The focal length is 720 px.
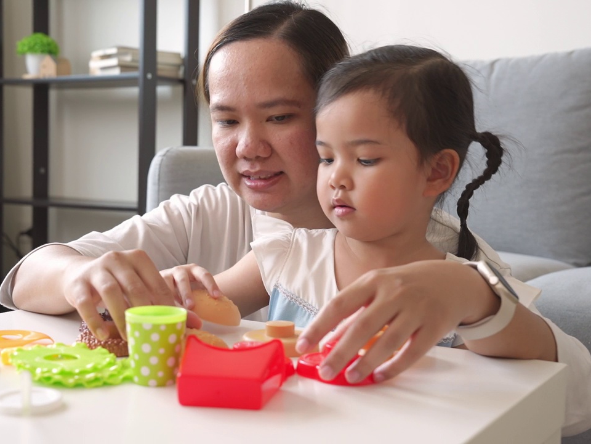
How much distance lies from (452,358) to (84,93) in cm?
292

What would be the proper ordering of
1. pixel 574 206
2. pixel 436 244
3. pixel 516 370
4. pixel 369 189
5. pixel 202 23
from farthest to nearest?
1. pixel 202 23
2. pixel 574 206
3. pixel 436 244
4. pixel 369 189
5. pixel 516 370

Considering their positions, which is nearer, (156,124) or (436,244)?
(436,244)

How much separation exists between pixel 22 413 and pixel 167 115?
2704 millimetres

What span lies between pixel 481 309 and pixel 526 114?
1.68 m

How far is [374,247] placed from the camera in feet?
3.18

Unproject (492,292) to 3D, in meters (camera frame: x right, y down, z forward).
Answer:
(0.19, 0.07, 0.69)

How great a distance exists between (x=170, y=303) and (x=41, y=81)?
2547 mm

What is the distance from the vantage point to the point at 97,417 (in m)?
0.51

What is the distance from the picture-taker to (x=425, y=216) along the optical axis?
1.00 m

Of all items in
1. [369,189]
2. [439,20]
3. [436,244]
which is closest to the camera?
[369,189]

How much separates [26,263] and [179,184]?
889 mm

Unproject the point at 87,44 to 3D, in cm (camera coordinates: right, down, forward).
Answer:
(-97, -83, 330)

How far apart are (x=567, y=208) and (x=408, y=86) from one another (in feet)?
4.62

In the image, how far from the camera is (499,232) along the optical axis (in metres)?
2.23

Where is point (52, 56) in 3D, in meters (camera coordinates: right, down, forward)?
(-1.07, -0.73, 3.10)

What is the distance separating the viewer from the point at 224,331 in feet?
2.65

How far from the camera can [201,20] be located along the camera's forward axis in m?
3.09

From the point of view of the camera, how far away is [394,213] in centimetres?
91

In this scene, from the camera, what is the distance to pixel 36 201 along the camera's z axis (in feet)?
10.2

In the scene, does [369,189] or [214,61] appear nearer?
[369,189]

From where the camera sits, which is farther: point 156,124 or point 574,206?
point 156,124

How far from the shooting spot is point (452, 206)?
7.17 ft
